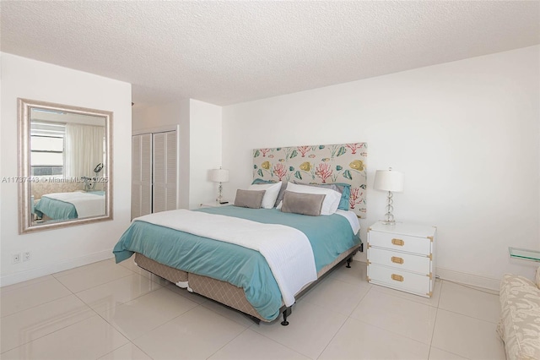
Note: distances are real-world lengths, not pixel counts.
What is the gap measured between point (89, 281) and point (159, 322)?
1.30 metres

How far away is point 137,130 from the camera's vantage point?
555cm

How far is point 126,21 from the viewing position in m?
2.16

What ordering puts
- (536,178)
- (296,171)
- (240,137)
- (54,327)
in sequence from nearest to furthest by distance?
(54,327) < (536,178) < (296,171) < (240,137)

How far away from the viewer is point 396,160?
129 inches

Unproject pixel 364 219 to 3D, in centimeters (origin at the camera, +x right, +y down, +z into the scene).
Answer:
(124, 52, 353)

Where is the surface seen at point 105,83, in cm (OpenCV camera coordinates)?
(-216, -127, 353)

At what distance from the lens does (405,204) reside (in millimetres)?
3238

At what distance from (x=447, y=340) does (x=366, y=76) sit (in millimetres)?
2881

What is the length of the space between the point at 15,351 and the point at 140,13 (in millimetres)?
2538

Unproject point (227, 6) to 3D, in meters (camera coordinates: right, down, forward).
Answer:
(-0.31, -1.26, 1.95)

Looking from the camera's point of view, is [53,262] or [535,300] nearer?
[535,300]

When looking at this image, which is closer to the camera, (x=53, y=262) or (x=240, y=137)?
(x=53, y=262)

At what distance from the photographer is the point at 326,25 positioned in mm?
2207

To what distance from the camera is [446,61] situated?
9.56 ft

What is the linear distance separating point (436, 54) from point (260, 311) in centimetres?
296

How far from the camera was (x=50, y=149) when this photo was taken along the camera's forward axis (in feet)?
10.2

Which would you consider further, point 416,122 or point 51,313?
point 416,122

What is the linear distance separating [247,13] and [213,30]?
39 centimetres

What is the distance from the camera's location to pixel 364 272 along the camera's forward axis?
323 centimetres

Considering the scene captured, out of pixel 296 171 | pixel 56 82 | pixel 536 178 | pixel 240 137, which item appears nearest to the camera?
pixel 536 178

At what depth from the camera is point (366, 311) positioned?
93.3 inches

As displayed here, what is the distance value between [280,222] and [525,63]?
2838 mm
